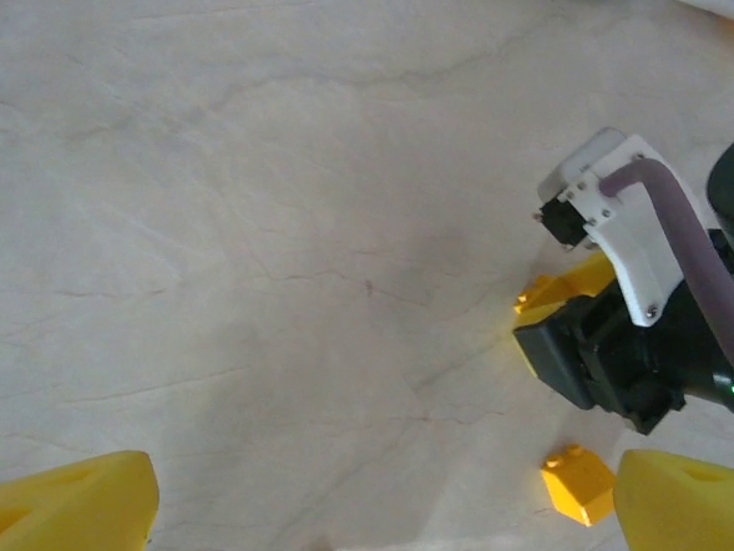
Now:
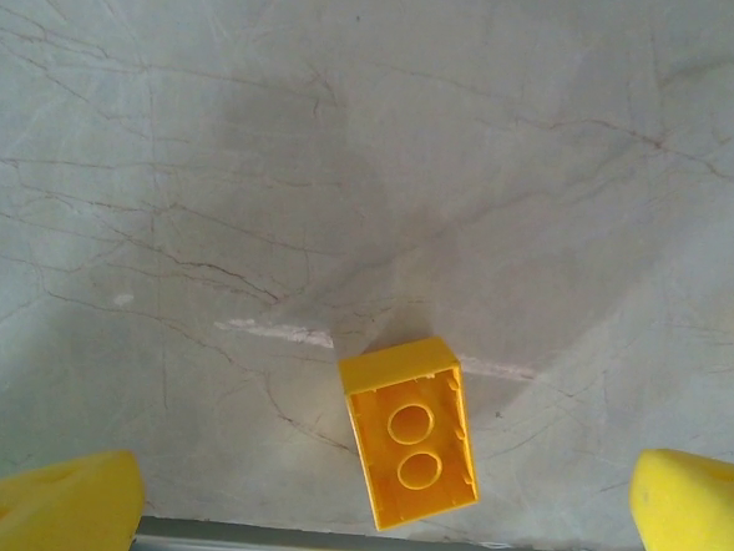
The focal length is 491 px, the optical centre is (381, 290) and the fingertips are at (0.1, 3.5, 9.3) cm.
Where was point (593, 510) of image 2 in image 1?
out of view
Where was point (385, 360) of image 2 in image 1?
out of view
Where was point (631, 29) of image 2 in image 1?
[391, 374]
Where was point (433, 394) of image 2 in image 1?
out of view
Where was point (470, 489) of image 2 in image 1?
out of view
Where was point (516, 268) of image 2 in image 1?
[371, 502]
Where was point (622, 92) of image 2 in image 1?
[397, 401]
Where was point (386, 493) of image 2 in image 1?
out of view
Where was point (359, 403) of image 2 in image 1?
out of view
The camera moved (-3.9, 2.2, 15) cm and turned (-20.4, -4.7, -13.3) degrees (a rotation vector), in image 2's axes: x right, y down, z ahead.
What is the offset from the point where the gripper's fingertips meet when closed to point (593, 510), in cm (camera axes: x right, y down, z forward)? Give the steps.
In image 1: out of view, so can't triangulate
Estimated depth: about 18.7 cm
Right of the camera: about 8.2 cm
Down from the camera: about 8.5 cm
Offset = (right, down, depth) - fingertips = (8.2, 8.5, 18.7) - (0.1, 3.5, 9.3) = (8.1, 5.0, 9.4) cm
Would closing now pinch that exact spot? no
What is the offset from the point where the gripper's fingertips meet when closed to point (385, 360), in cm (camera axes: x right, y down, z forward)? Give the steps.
In image 1: out of view, so can't triangulate
Estimated depth: about 13.9 cm
Right of the camera = (x - centre x) * depth / focal length = (385 - 381) * 13.9 / 491 = 0.1 cm
Down from the camera = (y - centre y) * depth / focal length = (360 - 290) * 13.9 / 491 = 2.0 cm
Offset = (right, down, depth) - fingertips = (0.1, 2.0, 13.9) - (0.1, 3.5, 9.3) = (0.0, -1.5, 4.6) cm
Would closing now pinch that exact spot? no
